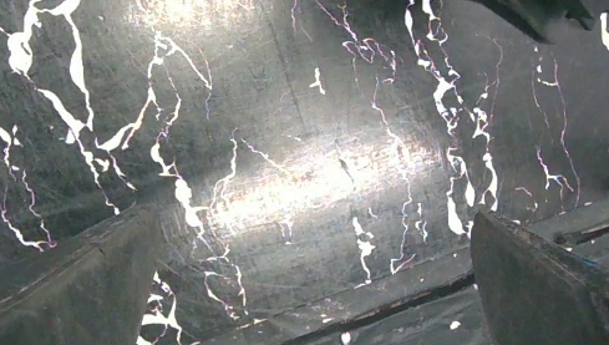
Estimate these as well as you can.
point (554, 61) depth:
35.5 cm
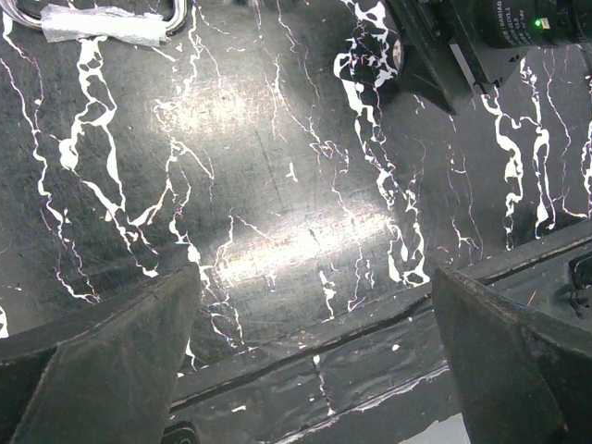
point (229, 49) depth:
30.6 cm
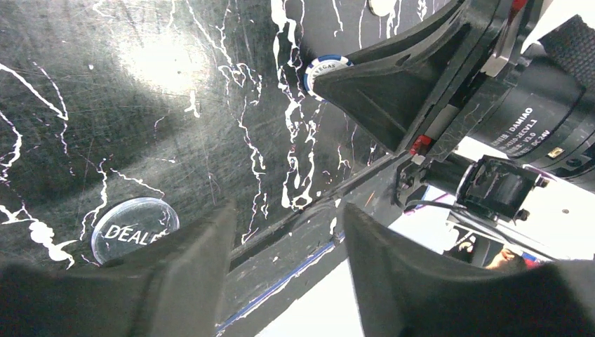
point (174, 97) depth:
16.9 cm
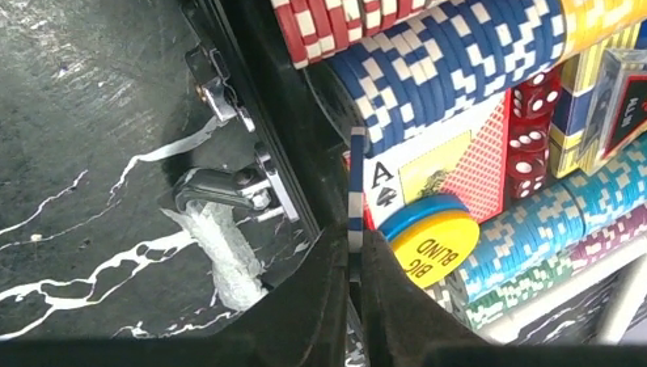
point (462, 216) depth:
22.5 cm
